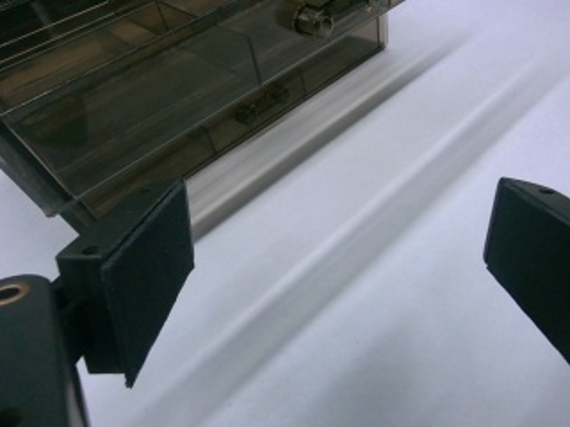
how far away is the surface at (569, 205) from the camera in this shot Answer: 8.2 cm
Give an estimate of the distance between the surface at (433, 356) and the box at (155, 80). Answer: 16.6 cm
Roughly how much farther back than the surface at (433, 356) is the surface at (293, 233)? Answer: 5.2 cm
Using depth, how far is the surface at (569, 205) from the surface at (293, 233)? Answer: 11.4 cm
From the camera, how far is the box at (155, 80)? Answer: 18.4 cm
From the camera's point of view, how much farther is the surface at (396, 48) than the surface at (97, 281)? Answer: 21.2 cm
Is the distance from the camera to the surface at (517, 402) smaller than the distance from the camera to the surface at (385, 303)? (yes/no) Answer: yes
